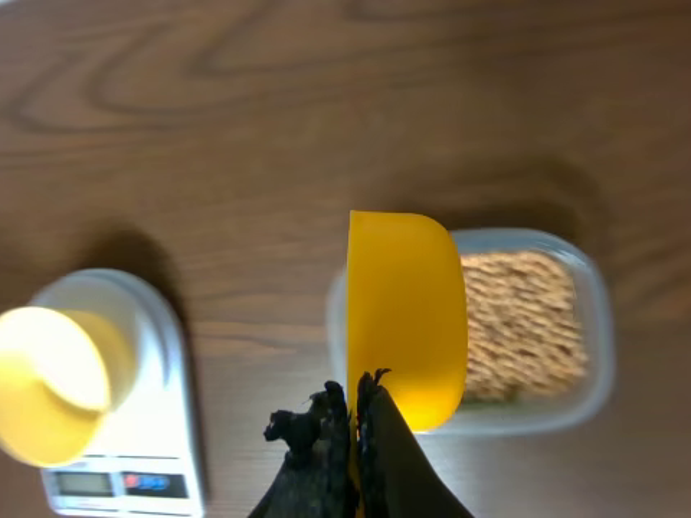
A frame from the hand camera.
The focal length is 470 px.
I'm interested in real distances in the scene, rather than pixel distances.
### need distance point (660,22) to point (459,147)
15.1 centimetres.

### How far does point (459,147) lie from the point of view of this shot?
34.4 centimetres.

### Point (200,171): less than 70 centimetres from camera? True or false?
True.

